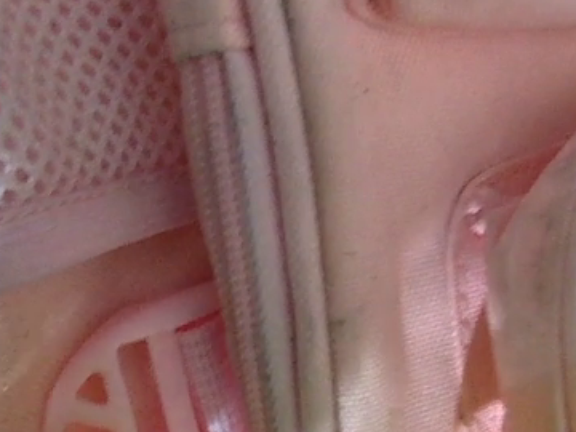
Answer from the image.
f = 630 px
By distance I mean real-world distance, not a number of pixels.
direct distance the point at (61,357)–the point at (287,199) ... 40 millimeters.
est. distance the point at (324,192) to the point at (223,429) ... 41 millimeters.
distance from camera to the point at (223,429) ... 97 millimeters.
